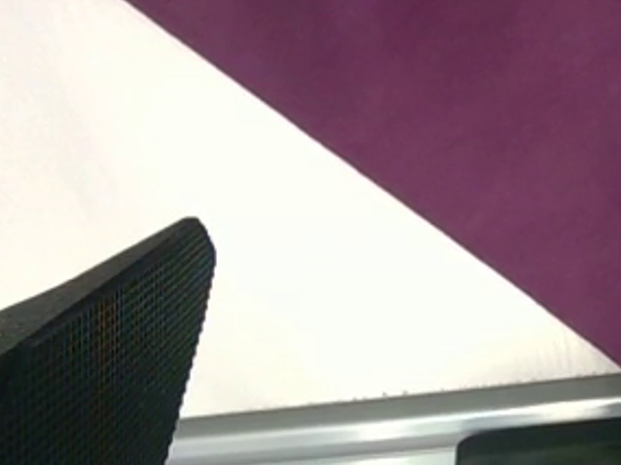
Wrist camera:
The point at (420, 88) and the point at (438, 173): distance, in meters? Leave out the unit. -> 0.03
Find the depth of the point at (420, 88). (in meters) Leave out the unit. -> 0.23
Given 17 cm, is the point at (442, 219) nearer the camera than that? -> no
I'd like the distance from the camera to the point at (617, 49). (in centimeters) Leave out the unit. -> 21
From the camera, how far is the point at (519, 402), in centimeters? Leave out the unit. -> 30
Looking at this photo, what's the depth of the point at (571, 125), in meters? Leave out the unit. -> 0.23
